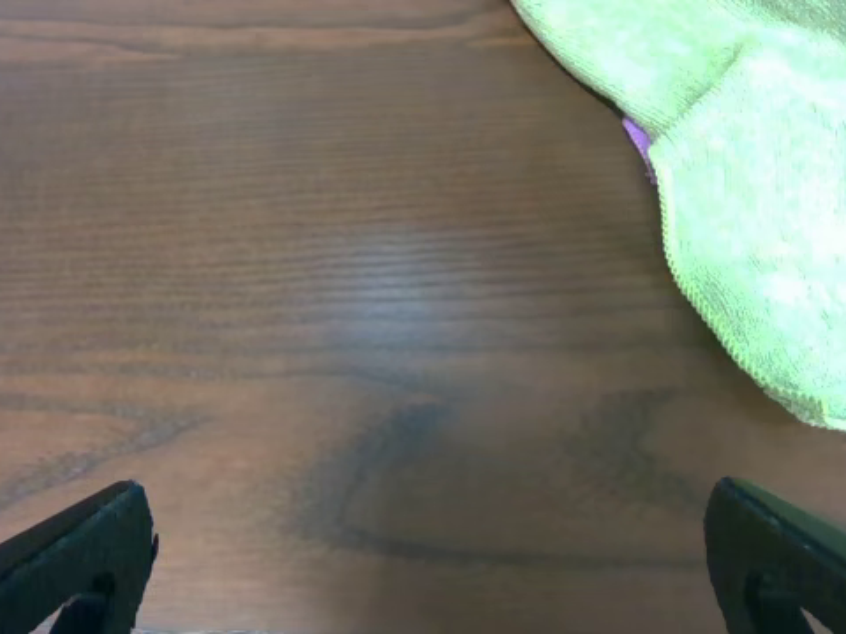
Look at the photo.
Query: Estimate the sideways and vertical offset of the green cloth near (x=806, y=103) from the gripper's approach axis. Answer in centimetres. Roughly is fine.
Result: Move 14 centimetres right and 6 centimetres up.
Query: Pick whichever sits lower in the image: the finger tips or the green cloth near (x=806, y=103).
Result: The finger tips are lower in the image.
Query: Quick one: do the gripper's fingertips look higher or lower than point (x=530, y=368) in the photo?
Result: The gripper's fingertips are lower in the photo.
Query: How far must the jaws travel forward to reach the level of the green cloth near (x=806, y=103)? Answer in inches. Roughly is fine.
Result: Approximately 6 inches.
